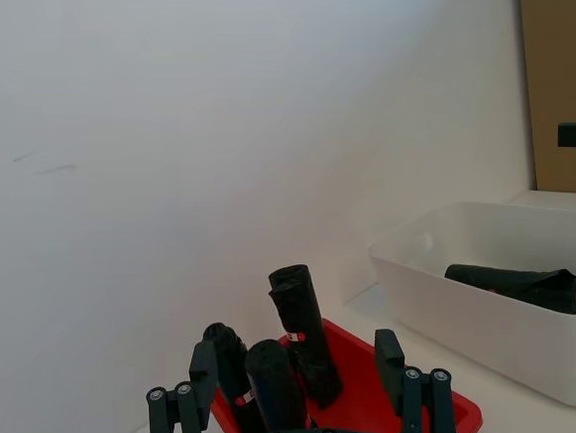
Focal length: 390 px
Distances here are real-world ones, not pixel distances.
Question: Any idea how far the spot at pixel <487, 273> is from the spot at pixel <216, 256>? No need to be exact. Use a full sentence.
Answer: distance from the spot at pixel <487, 273> to the spot at pixel <216, 256> is roughly 35 cm

Question: I'd like the distance from the camera to the spot at pixel <264, 145>. No need to be exact. Use a full sentence.
Answer: The distance between the lens and the spot at pixel <264, 145> is 53 cm.

Question: Hey, which is nearer the camera, the spot at pixel <230, 431> or the spot at pixel <285, 278>? Use a full sentence.
Answer: The nearer to the camera, of the spot at pixel <230, 431> and the spot at pixel <285, 278>, is the spot at pixel <230, 431>.

Question: Depth of the spot at pixel <170, 370> from the viewer? No need to be exact. Use a full sentence.
Answer: The distance from the camera to the spot at pixel <170, 370> comes out to 51 cm.

Question: For this image, determine the depth of the spot at pixel <216, 256>. No need to be exact. Use a full sentence.
Answer: The distance between the lens and the spot at pixel <216, 256> is 52 cm.

